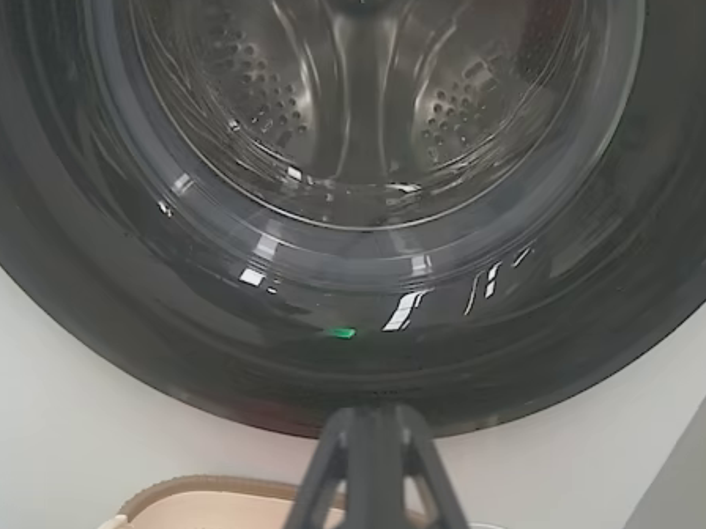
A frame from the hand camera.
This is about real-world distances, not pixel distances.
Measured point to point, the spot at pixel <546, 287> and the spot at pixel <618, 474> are 19.6 cm apart.
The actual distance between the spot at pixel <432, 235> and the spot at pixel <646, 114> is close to 14.7 cm.
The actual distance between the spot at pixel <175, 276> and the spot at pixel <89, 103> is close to 10.7 cm.
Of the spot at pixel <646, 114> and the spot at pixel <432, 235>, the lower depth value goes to the spot at pixel <646, 114>.
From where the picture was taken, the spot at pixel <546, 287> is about 44.0 cm away.
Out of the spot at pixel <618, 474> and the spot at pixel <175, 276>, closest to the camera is the spot at pixel <175, 276>.
